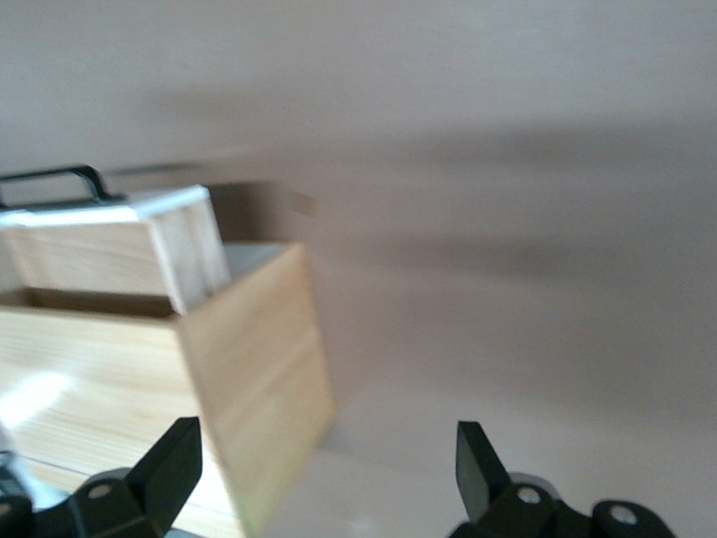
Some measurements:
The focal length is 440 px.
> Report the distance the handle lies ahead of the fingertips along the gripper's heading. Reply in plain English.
Something like 22.1 centimeters.
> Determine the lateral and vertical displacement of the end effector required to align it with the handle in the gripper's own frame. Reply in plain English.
Move the gripper 21.3 centimeters to the left and 10.2 centimeters up.
